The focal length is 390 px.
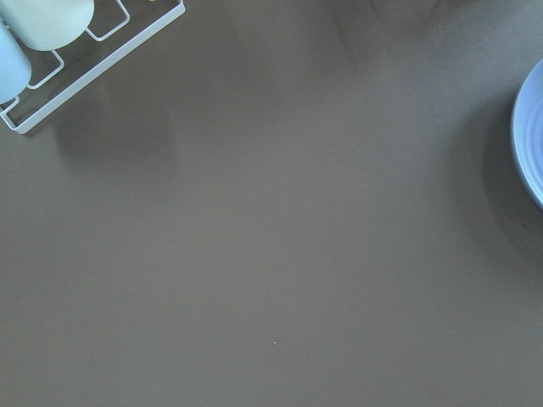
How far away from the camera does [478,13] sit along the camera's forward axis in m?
0.435

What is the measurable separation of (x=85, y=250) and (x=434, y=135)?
38.2 cm

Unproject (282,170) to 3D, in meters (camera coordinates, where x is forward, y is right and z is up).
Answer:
(0.413, 0.011, 0.037)

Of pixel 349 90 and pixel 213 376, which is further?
pixel 349 90

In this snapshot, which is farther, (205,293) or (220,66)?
(220,66)

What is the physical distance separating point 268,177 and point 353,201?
0.298ft

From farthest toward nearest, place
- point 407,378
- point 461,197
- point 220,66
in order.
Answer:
point 220,66 → point 461,197 → point 407,378

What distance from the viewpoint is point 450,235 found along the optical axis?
15.66 inches

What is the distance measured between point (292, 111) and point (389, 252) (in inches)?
7.01

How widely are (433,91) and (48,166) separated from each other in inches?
16.47

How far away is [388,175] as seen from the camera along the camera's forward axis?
0.409 metres

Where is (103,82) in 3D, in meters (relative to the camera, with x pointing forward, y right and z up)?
(0.433, -0.185, 0.136)

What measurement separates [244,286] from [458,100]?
0.978ft

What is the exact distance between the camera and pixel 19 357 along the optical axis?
1.277 feet

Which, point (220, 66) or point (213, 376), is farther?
point (220, 66)

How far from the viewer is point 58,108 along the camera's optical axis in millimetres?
430

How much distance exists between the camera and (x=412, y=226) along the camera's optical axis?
0.400 meters

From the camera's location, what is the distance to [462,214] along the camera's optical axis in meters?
0.401

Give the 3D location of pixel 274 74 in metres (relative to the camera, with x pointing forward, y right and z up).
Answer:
(0.430, 0.003, 0.143)

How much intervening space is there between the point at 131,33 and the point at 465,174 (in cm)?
39.3

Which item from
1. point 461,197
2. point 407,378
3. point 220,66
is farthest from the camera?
point 220,66

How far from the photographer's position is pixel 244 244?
1.318 feet

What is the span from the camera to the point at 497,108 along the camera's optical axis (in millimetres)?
418
